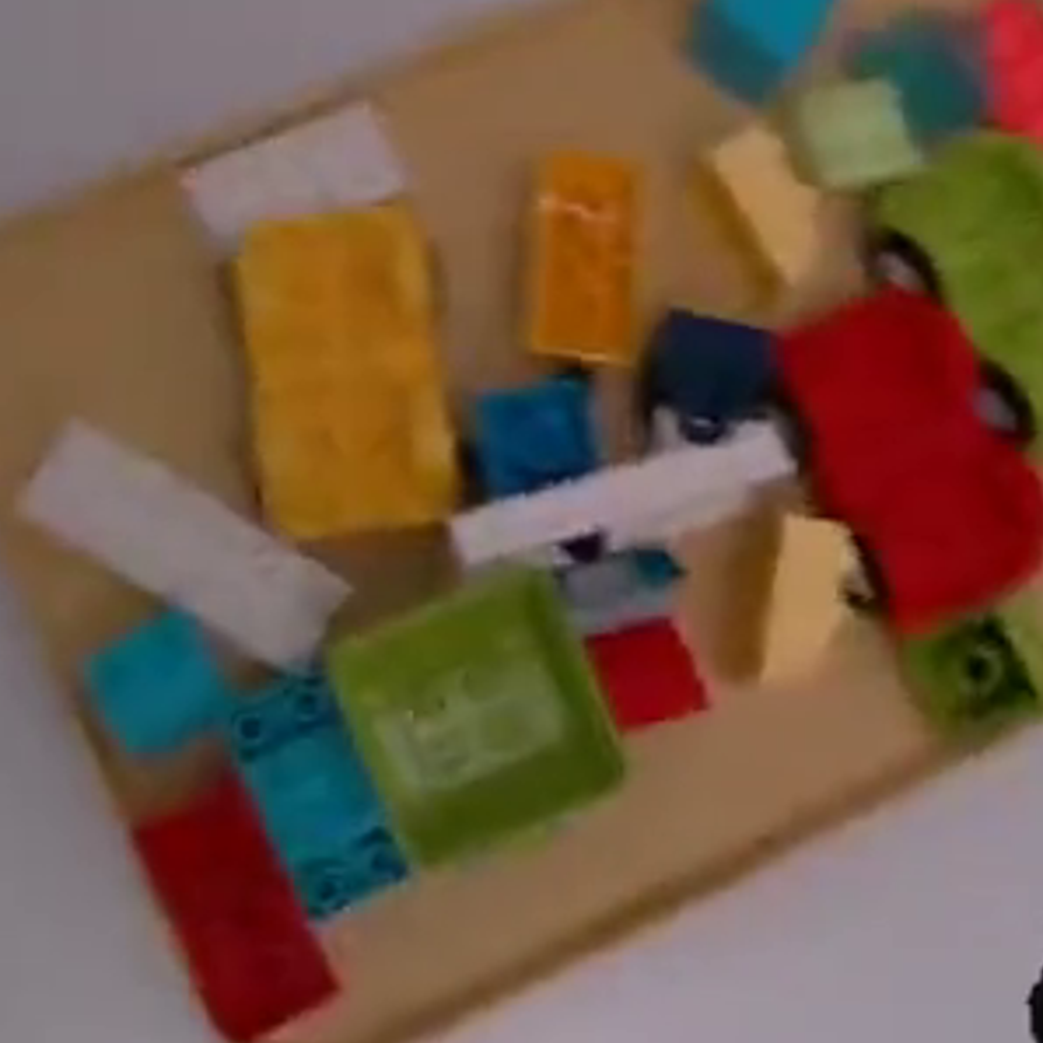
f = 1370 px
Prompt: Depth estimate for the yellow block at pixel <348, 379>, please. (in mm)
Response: 392 mm

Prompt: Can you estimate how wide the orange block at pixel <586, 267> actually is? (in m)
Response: 0.036 m

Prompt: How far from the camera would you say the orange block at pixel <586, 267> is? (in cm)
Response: 40.9 cm

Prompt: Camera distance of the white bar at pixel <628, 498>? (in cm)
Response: 37.5 cm

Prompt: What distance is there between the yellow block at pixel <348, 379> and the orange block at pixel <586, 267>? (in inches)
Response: 3.2 in

